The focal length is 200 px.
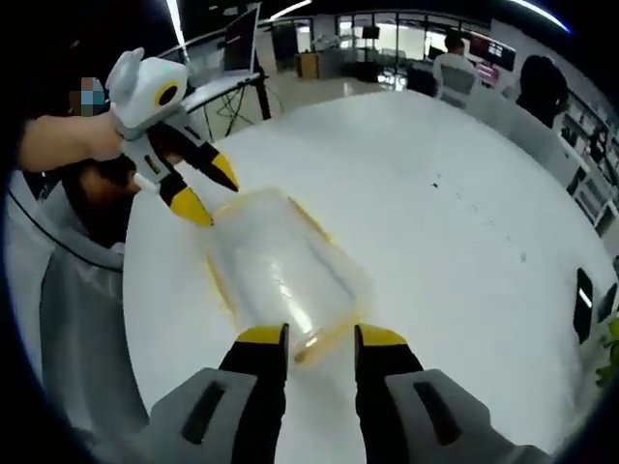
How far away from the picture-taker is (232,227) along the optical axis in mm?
291

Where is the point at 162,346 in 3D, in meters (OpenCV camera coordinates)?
(-0.208, 0.149, 0.184)

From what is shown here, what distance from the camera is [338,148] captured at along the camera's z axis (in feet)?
1.294

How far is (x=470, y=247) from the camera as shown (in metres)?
0.232

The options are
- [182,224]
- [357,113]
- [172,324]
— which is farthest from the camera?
[357,113]

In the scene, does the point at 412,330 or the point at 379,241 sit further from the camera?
the point at 379,241

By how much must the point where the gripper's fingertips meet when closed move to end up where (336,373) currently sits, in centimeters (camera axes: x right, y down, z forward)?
(0.7, 8.1, 4.1)

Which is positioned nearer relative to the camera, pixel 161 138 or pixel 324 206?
pixel 161 138

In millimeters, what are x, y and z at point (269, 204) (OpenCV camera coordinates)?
(-76, -48, 313)

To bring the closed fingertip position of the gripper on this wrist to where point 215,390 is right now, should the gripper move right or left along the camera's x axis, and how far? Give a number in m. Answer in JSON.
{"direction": "left", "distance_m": 0.044}

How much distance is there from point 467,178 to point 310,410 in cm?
45.1

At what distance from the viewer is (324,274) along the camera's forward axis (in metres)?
0.232

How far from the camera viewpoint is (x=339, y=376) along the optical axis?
16.6 cm

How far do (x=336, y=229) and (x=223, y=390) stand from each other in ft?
0.785

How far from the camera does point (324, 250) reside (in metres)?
0.253

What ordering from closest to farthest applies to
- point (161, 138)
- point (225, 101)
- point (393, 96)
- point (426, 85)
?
1. point (161, 138)
2. point (393, 96)
3. point (225, 101)
4. point (426, 85)

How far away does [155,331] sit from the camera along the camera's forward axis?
197 mm

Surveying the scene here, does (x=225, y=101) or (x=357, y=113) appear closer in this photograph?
(x=357, y=113)

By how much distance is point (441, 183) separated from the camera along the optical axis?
31.3cm

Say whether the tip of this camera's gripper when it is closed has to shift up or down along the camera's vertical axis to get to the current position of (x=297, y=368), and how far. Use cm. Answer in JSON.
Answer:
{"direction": "down", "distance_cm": 7.9}

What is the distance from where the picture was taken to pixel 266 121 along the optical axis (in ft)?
1.770

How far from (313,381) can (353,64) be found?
5.299 metres

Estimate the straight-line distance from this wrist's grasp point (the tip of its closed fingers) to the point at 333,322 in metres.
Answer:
0.077

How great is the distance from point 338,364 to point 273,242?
0.562 ft

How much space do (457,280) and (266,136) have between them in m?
0.501

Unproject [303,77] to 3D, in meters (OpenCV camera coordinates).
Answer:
(-0.345, -3.739, 3.818)

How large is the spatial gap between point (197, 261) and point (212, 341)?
12.2 cm
